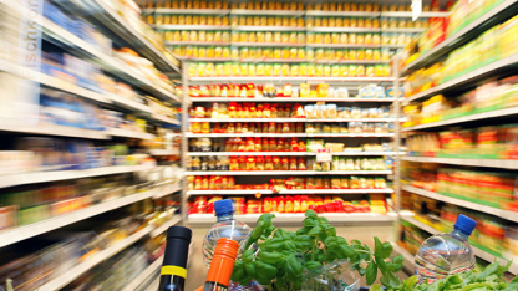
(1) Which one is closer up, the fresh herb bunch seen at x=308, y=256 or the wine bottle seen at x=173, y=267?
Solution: the wine bottle
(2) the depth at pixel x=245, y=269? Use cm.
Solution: 53.6 cm
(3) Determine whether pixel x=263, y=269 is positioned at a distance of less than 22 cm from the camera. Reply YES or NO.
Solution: NO
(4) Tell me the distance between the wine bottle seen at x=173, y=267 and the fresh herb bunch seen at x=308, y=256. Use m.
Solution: 0.189 m
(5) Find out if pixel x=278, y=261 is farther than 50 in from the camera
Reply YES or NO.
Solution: NO
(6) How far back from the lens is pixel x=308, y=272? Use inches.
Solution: 20.7 in
